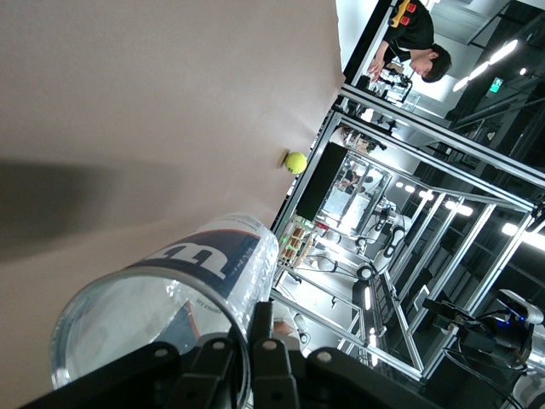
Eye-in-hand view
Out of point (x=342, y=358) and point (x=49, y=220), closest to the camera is point (x=342, y=358).
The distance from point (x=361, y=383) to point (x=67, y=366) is 12.4 cm.
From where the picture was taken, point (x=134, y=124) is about 29.5 cm away.
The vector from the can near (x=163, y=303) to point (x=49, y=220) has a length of 13.5 cm.
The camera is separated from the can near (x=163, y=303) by 19.4 cm.
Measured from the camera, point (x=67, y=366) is 14.1 cm away.
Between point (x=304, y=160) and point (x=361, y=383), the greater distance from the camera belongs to point (x=304, y=160).
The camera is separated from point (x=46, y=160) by 22.8 cm.
